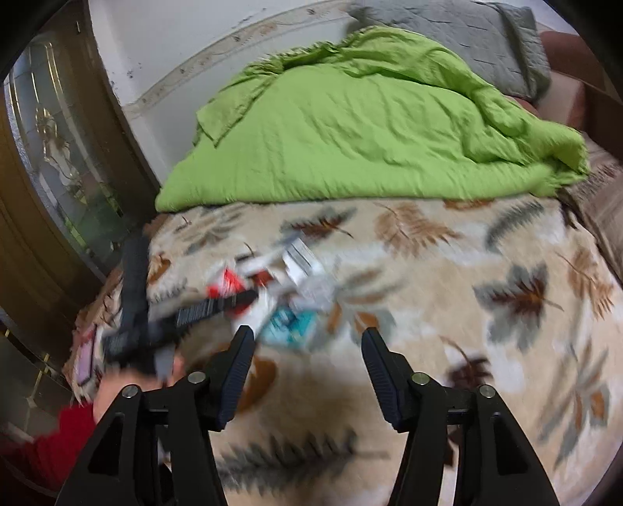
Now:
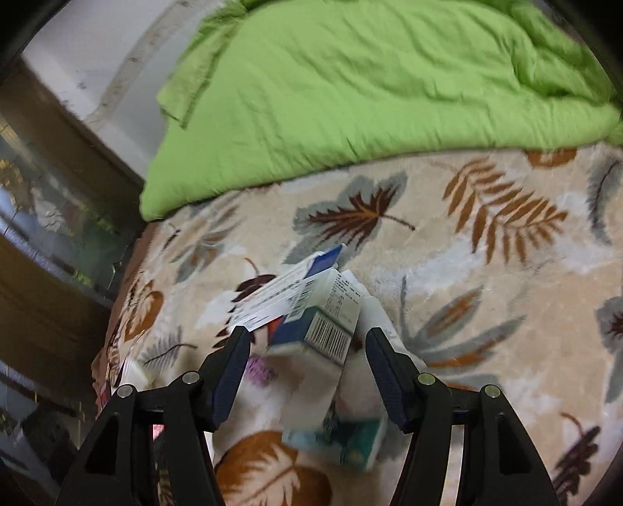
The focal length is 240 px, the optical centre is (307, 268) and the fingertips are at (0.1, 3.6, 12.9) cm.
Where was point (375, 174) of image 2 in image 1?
[338, 206]
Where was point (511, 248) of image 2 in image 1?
[409, 249]
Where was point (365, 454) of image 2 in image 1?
[302, 335]
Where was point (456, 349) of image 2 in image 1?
[363, 294]
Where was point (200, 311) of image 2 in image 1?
[205, 269]
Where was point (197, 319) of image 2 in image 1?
[203, 273]
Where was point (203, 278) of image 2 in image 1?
[213, 250]
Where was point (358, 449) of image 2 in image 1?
[298, 330]
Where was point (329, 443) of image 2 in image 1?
[280, 328]
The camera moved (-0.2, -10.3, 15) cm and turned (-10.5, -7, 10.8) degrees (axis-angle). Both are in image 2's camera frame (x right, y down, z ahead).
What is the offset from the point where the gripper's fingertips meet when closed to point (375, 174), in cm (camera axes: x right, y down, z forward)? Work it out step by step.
Match in image 1: (338, 206)
Lens distortion: too large to triangulate
Depth ~ 28.5 cm
Right of the camera ~ 8.8 cm
Down from the camera ~ -12.2 cm
From the fingertips = (right, down, depth) - fingertips = (8.8, -12.2, 28.5) - (0.1, 3.6, 12.9) = (8.7, -15.8, 15.6) cm
Between the fingers? no
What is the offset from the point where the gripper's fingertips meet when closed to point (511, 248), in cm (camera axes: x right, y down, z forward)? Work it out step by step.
Match in image 1: (409, 249)
Lens distortion: too large to triangulate
Depth ~ 15.4 cm
Right of the camera ~ 18.1 cm
Down from the camera ~ -1.8 cm
From the fingertips = (right, down, depth) - fingertips = (18.1, -1.8, 15.4) - (0.1, 3.6, 12.9) = (18.0, -5.4, 2.5) cm
Between the fingers? no
